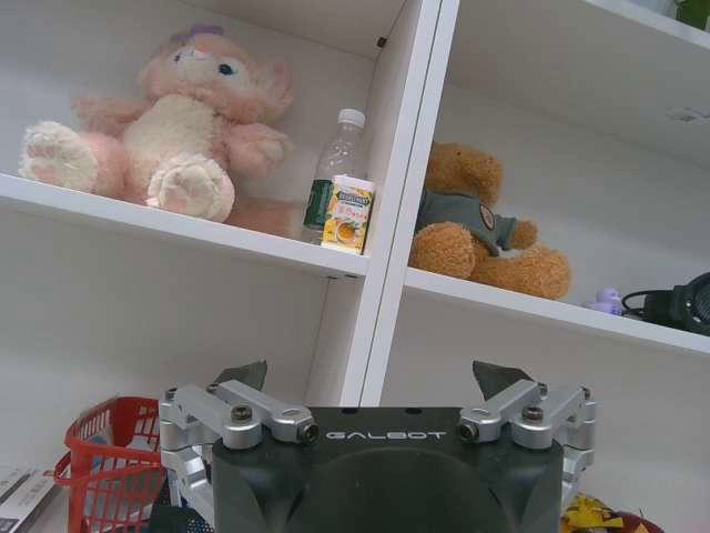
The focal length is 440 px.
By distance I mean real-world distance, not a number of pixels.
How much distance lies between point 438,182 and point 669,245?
0.487 m

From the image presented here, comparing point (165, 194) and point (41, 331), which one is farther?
point (41, 331)

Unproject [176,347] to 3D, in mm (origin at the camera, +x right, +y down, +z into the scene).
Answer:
(-239, 107, 595)

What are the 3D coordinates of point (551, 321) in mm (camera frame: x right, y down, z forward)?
(236, 61, 506)

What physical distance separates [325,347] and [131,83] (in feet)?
1.457

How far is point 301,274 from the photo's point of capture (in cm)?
63.2

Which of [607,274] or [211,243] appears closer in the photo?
[211,243]

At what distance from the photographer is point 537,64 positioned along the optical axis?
0.591 m

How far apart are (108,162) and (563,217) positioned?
66.8cm

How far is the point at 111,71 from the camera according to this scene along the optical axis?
583mm

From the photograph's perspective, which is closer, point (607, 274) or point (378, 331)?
point (378, 331)

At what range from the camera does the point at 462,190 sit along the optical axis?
58.5 cm

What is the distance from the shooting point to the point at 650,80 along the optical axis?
57.4cm

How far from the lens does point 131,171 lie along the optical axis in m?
0.459

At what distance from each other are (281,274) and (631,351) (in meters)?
0.611

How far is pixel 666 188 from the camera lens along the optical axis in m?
0.766

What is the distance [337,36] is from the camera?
620mm

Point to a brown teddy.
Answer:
(479, 220)
